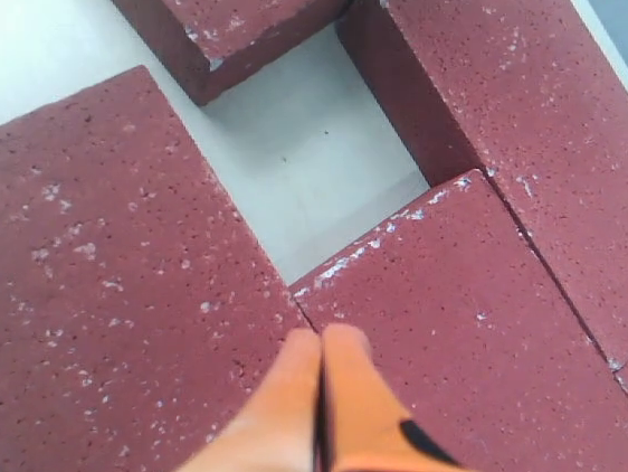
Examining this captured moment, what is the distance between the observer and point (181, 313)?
21.0 cm

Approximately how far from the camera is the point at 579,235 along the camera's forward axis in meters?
0.285

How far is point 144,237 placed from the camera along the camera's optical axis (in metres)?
0.210

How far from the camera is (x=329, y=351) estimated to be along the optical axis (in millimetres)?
102

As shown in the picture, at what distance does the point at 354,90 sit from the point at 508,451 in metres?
0.202

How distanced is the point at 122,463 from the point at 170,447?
0.054 ft

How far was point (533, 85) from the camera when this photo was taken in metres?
0.295

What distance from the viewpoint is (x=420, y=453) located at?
7.2 cm

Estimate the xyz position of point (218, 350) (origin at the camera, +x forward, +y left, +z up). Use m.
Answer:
(0.213, 0.036, -0.044)

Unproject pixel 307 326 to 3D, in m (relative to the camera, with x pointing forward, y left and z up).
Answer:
(0.227, 0.002, -0.037)

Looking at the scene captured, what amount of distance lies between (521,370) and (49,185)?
0.711 feet

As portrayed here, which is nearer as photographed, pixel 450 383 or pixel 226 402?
pixel 226 402

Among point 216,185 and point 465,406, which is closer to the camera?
point 216,185

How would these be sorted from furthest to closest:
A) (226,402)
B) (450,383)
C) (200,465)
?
(450,383) → (226,402) → (200,465)

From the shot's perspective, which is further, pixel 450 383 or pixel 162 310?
pixel 450 383

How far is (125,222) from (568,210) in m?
0.218

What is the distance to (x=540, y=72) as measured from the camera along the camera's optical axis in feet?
0.981

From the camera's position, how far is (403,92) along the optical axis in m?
0.294

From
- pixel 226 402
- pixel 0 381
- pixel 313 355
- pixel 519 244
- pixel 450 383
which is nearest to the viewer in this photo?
pixel 313 355

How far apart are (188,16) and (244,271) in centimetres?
11.2

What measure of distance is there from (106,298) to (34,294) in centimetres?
2.3

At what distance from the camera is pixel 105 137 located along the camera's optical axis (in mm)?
210

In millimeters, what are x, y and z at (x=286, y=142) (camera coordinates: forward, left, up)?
(294, 15, 50)
